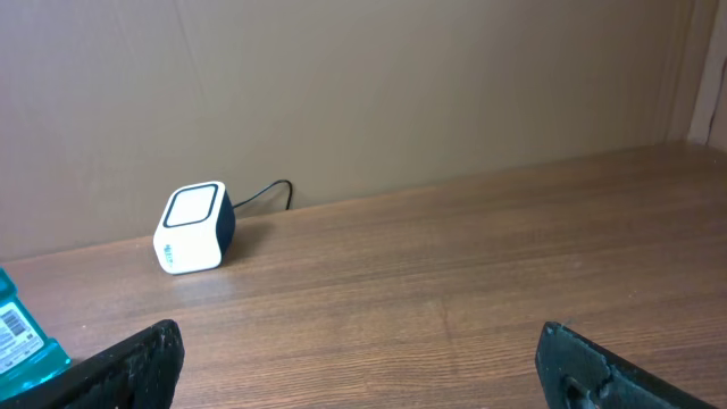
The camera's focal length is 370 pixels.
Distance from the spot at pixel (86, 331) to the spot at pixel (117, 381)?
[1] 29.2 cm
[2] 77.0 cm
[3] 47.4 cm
[3] 47.4 cm
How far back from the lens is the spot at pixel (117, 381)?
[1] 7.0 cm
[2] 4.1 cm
[1] 7.0 cm
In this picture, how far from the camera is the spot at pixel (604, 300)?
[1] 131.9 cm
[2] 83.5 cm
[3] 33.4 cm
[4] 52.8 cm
[3] 33.4 cm
